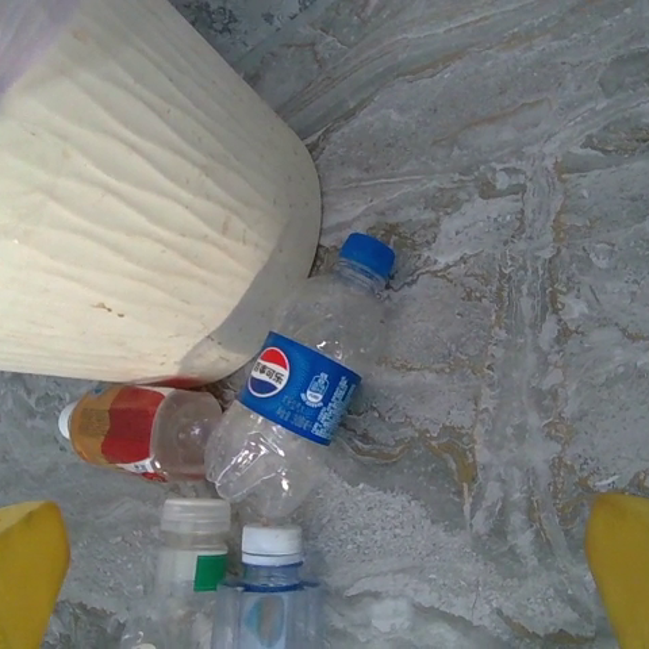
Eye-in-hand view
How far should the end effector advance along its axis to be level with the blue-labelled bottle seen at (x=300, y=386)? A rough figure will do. around 16 cm
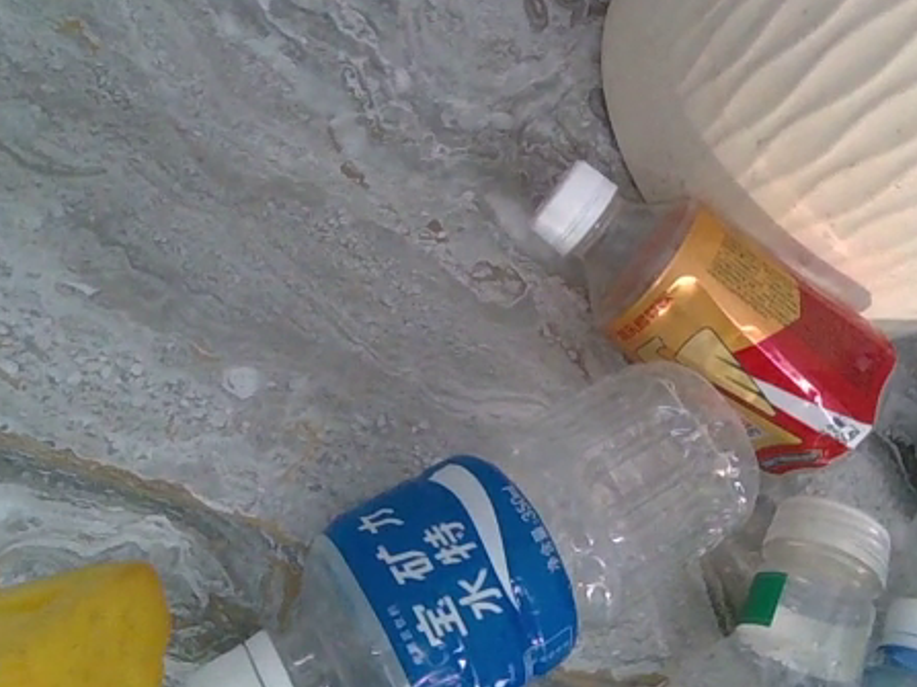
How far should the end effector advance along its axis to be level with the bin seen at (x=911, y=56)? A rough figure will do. around 15 cm
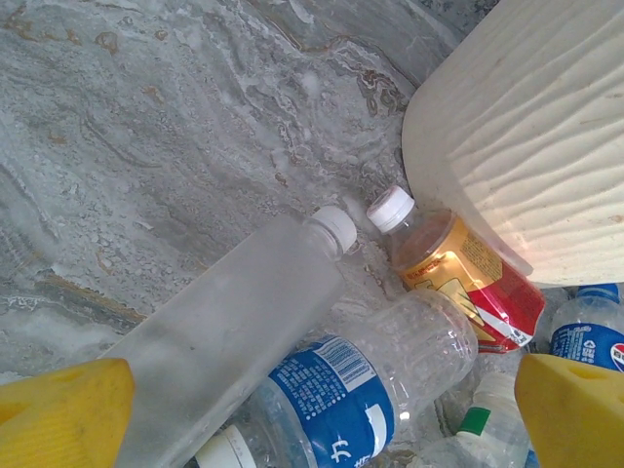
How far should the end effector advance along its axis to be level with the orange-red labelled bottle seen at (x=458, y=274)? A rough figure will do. around 14 cm
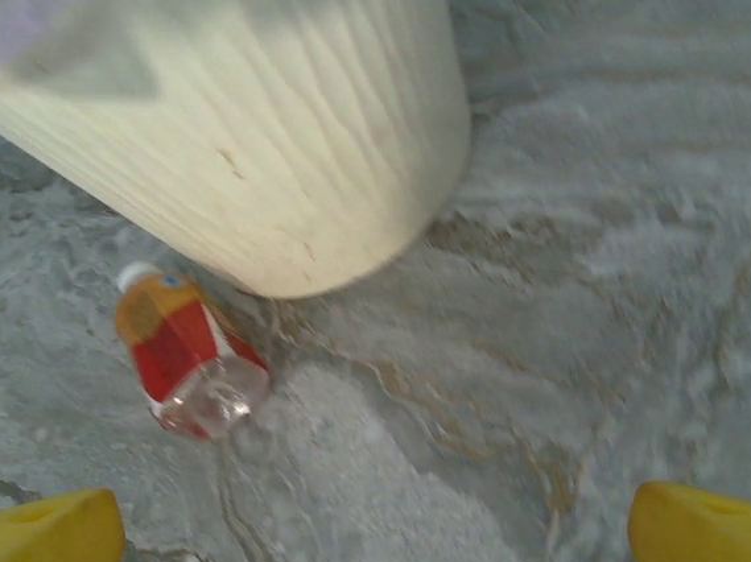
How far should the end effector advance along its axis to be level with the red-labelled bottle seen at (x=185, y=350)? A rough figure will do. around 17 cm
